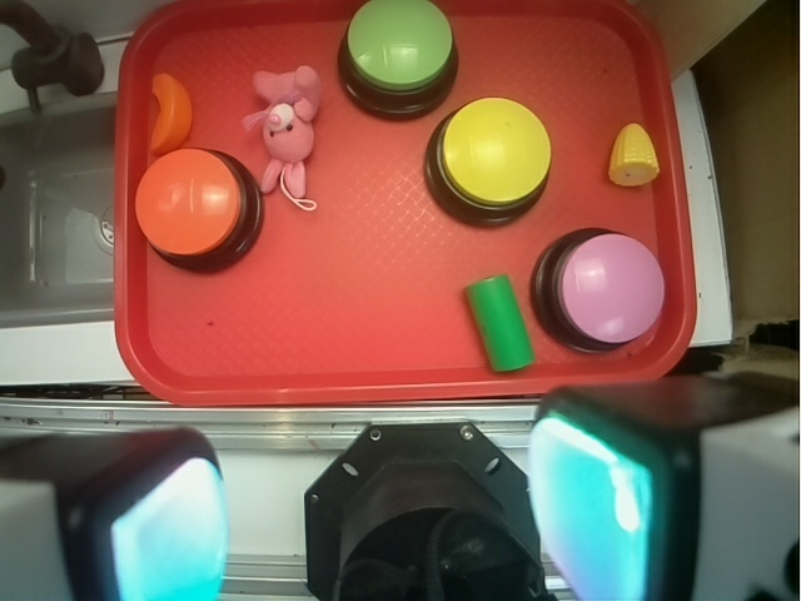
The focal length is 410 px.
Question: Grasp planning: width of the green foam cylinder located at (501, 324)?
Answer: Looks like 3.0 centimetres.

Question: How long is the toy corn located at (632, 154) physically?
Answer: 4.6 centimetres.

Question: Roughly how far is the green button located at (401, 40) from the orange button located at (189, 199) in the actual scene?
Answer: Looks like 17.4 centimetres.

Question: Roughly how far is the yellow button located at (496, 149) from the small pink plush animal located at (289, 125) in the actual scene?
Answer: approx 13.5 centimetres

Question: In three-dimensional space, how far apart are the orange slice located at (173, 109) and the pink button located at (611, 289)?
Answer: Around 32.7 centimetres, point to point.

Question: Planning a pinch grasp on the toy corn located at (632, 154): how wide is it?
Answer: Probably around 3.2 centimetres.

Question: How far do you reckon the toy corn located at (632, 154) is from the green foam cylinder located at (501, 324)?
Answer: Roughly 15.3 centimetres in a straight line.

